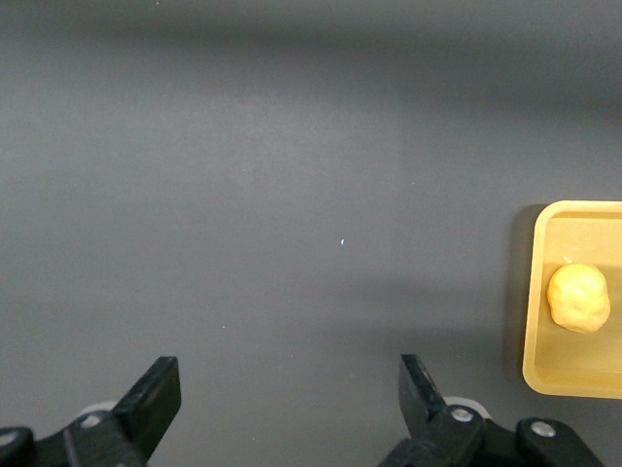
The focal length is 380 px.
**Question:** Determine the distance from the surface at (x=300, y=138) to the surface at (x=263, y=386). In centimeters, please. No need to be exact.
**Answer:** About 37 cm.

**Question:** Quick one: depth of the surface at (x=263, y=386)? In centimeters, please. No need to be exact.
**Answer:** About 57 cm.

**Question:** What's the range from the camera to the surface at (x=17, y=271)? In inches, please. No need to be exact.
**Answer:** About 23 in.

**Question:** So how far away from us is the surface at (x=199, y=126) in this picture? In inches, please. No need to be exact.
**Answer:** About 21 in.

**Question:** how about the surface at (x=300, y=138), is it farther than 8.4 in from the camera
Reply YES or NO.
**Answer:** YES.

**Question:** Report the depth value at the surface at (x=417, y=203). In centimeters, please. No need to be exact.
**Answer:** About 52 cm.

